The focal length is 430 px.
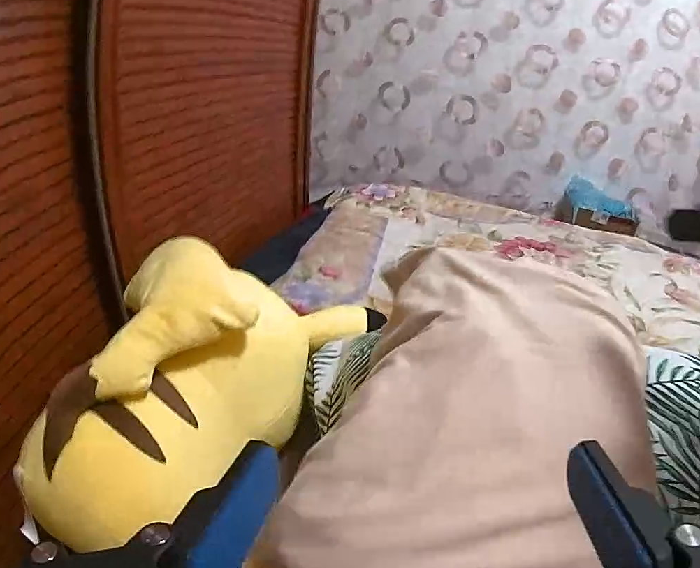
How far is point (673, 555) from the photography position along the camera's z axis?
0.049 m

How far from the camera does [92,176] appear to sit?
48.3cm

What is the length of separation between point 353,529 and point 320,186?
205.8 cm

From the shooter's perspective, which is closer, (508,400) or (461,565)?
(461,565)

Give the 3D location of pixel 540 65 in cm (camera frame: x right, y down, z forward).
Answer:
(76.6, -97.5, 156.4)

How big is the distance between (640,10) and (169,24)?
6.100ft

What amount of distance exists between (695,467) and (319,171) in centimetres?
204.7

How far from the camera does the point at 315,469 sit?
0.169 metres

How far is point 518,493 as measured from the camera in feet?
0.483

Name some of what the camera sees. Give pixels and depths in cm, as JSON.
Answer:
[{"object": "bed", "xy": [676, 293], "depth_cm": 89.4}, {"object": "small box", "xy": [600, 210], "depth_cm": 159.6}]

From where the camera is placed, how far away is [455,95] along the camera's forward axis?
1736 mm

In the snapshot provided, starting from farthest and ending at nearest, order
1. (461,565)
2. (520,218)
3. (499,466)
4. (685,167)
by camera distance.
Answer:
(685,167) > (520,218) > (499,466) > (461,565)

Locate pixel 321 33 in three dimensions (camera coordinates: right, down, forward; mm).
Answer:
(-177, -1166, 1767)

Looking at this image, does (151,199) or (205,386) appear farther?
(151,199)

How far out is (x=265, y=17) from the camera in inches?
30.03

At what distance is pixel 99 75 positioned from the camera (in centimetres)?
42.4

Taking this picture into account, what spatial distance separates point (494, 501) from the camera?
0.476 ft

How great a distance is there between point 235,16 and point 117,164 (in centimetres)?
37.2
